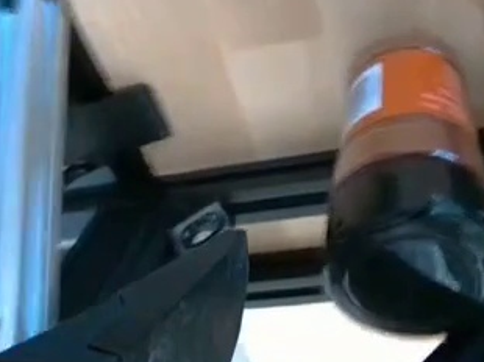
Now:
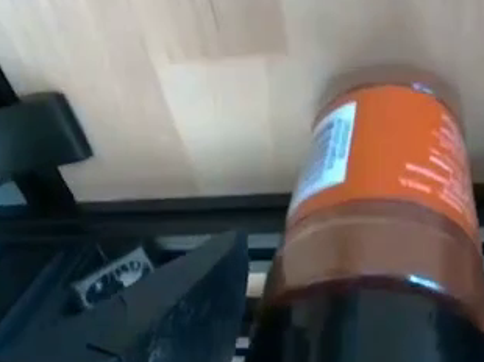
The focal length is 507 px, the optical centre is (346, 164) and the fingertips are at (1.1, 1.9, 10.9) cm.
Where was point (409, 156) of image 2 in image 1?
[423, 89]
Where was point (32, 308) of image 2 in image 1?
[137, 255]
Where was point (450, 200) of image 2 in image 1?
[454, 113]
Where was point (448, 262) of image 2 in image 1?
[454, 145]
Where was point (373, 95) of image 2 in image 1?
[394, 56]
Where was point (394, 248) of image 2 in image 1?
[416, 138]
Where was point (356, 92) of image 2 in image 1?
[381, 56]
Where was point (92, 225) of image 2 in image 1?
[173, 190]
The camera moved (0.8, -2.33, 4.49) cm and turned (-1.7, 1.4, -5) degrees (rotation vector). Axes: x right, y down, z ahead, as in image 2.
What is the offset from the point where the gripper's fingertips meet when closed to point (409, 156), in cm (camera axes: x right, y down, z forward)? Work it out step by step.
Match in image 1: (423, 89)
Lens distortion: small
With the camera's turn undone = (423, 89) rotated by (1.7, -1.4, 5) degrees = (418, 80)
Parallax in y = 80 − 156 = -76 px
Pixels from centre = 80 − 164 = -84 px
Depth = (focal length × move down − pixels from centre × move ahead) / parallax = (507 × (-2.33) − (-84) × 4.49) / (-76) = (-1181.31 − (-377.16)) / (-76) = -804.15 / (-76) = 10.6 cm
Right of the camera = (x − centre x) × depth / focal length = (409 − 346) × 10.6 / 507 = 1.3 cm
Down from the camera = (y − centre y) × depth / focal length = (156 − 164) × 10.6 / 507 = -0.2 cm
Offset = (right, down, depth) − fingertips = (1.3, -0.2, 10.6) − (1.1, 1.9, 10.9) = (0.2, -2.1, -0.3) cm
Would closing now pinch that exact spot? no
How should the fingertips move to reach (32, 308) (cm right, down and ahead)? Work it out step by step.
Match in image 1: (137, 255)
Lens distortion: small
With the camera's turn undone = (137, 255) rotated by (1.7, -1.4, 5) degrees = (117, 221)
Parallax in y = 221 − 308 = -87 px
Pixels from centre = 221 − 164 = 57 px
Depth = (focal length × move down − pixels from centre × move ahead) / parallax = (507 × (-2.33) − 57 × 4.49) / (-87) = (-1181.31 − 255.93) / (-87) = -1437.24 / (-87) = 16.5 cm
Right of the camera = (x − centre x) × depth / focal length = (32 − 346) × 16.5 / 507 = -10.2 cm
Down from the camera = (y − centre y) × depth / focal length = (308 − 164) × 16.5 / 507 = 4.7 cm
Offset = (right, down, depth) − fingertips = (-10.2, 4.7, 16.5) − (1.1, 1.9, 10.9) = (-11.3, 2.8, 5.6) cm
Would closing now pinch that exact spot? no
